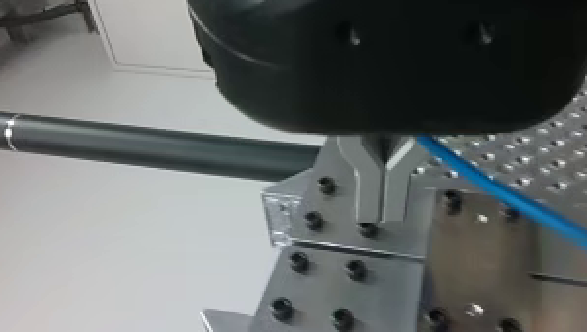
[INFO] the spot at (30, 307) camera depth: 125.4 centimeters
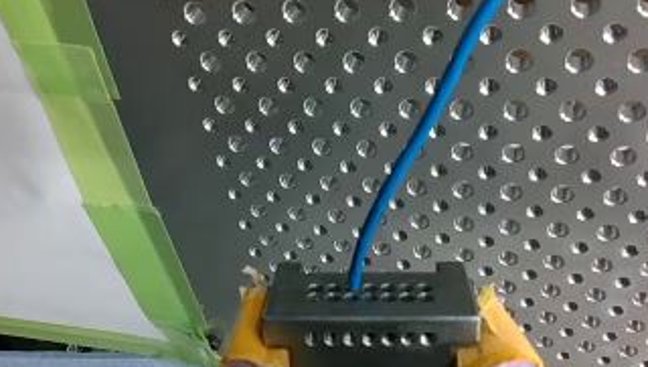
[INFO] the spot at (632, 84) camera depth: 21.0 centimeters
